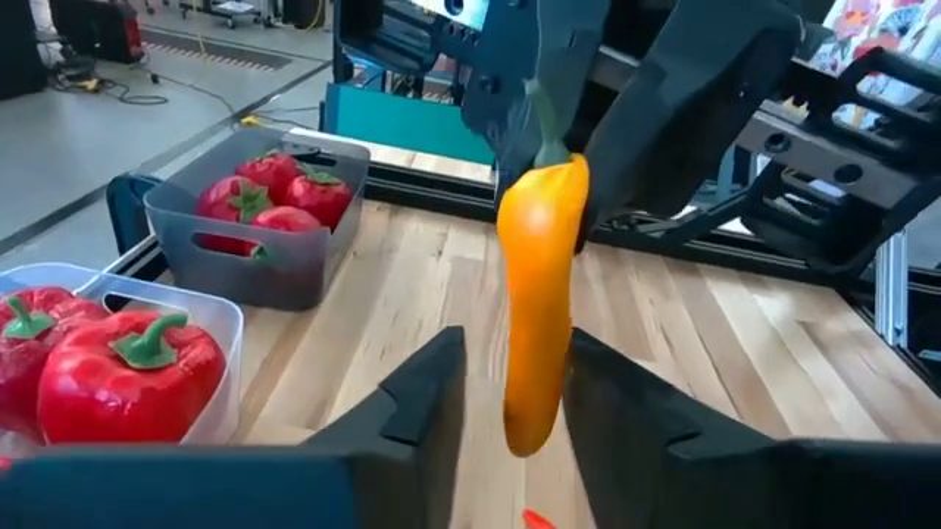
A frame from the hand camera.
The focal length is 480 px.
toward the dark grey basket at x=285, y=284, the camera-relative depth direction for the orange pepper at x=544, y=200: farther
compared to the orange pepper at x=544, y=200, the dark grey basket at x=285, y=284 is more to the left in this shot.
Pushing the green stem at x=31, y=324 to the dark grey basket at x=285, y=284 moves it, in depth from the camera, farther
In this photo, the way the dark grey basket at x=285, y=284 must go, left or right, to reach the green stem at x=31, y=324 is left.
Along the image's vertical axis, the dark grey basket at x=285, y=284 is displaced from the orange pepper at x=544, y=200 in this direction: down.
Considering only the image's vertical axis, the way the orange pepper at x=544, y=200 lies from the green stem at x=31, y=324 is up.
